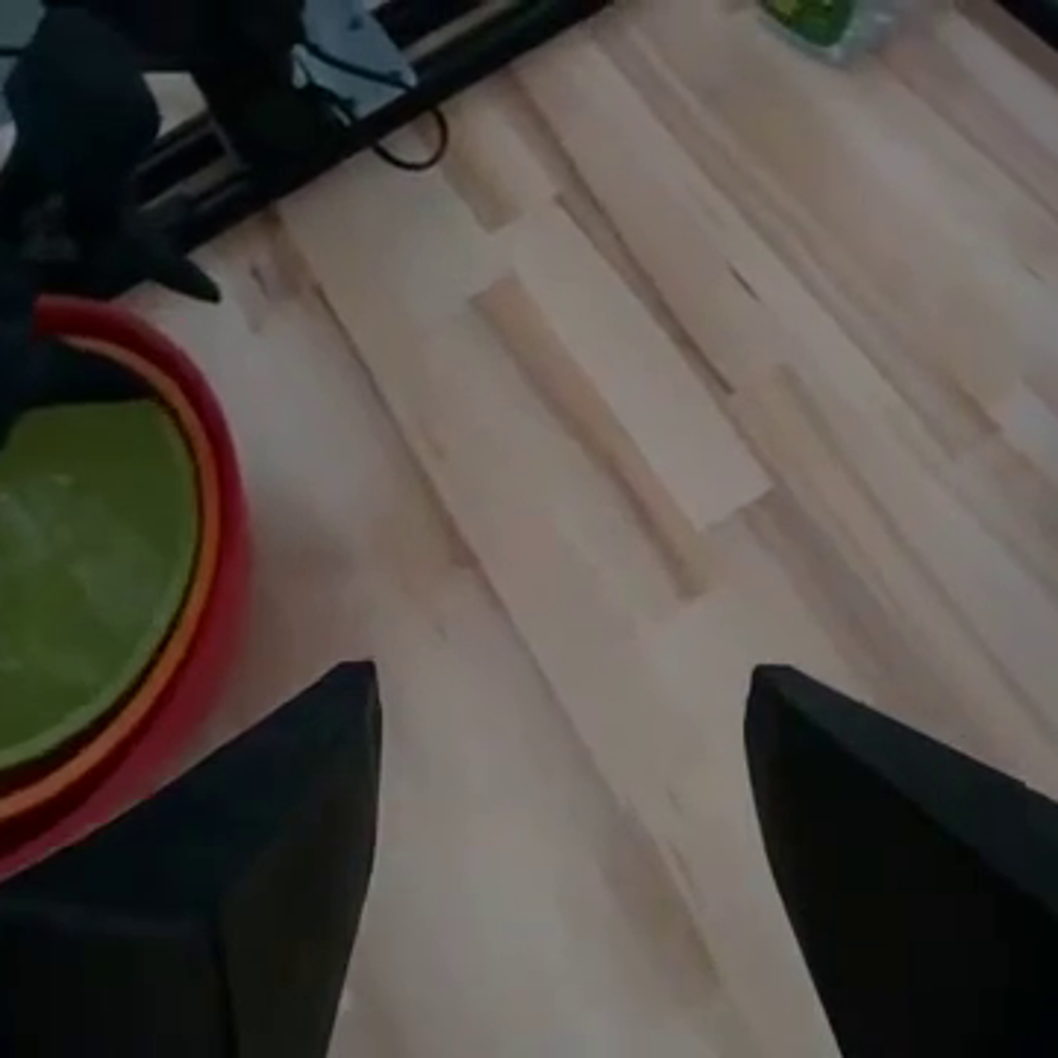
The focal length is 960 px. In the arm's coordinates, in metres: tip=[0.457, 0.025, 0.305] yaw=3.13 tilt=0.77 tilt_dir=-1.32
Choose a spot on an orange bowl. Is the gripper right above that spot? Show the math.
Orange bowl: pixel (183, 636)
Spot straight below the gripper: (680, 852)
Error right in the picture ≈ -0.173 m
Error up in the picture ≈ 0.073 m
Picture right, in the arm's axes = (cos(yaw), sin(yaw)) = (cos(3.13), sin(3.13)) = (-1.000, 0.012)
Picture up, in the arm's axes = (-sin(yaw), cos(yaw)) = (-0.012, -1.000)
Move = error right × picture right + error up × picture up = -0.173 × (-1.000, 0.012) + 0.073 × (-0.012, -1.000) = (0.172, -0.075) m
Goal = tip + move = (0.457, 0.025) + (0.172, -0.075) = (0.629, -0.050) m
Distance to move = √(0.172² + (-0.075)²) = 0.188 m
Lined up (within 0.02 m)? 0.188 ≥ 0.02, so no
